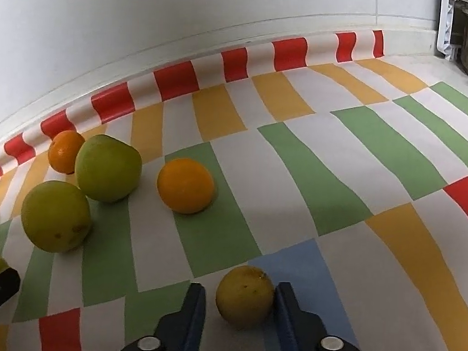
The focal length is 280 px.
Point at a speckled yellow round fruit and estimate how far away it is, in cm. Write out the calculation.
Position in the image: (245, 303)
Edge pixels: (223, 319), (267, 275)
Apparent size = √((267 - 223)² + (319 - 275)²) = 62 px
Actual size ≈ 2.6 cm
Depth = focal length × actual size / apparent size = 280 × 2.6 / 62 = 11.7 cm
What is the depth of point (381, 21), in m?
0.287
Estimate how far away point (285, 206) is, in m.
0.165
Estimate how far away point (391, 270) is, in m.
0.127
